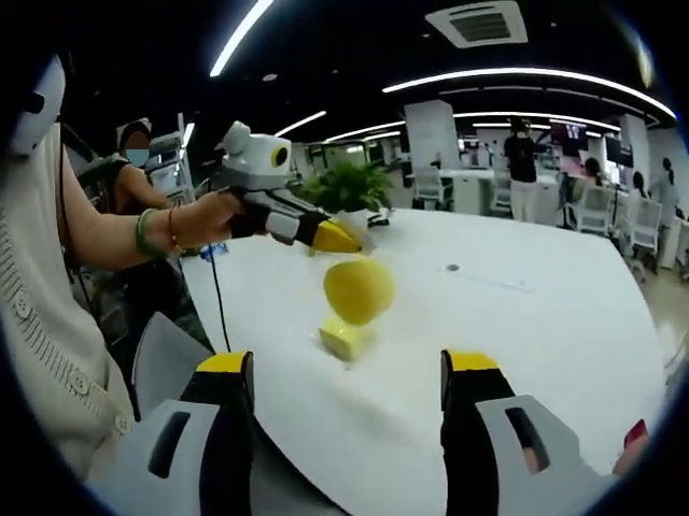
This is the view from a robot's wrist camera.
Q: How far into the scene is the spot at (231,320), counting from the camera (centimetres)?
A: 53.1 centimetres.
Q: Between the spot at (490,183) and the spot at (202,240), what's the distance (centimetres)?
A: 337.5 centimetres.
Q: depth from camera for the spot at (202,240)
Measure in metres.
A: 0.240 metres.
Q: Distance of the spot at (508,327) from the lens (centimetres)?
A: 34.9 centimetres.
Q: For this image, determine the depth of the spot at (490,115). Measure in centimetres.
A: 411.7 centimetres.
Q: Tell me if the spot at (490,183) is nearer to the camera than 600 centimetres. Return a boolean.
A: True
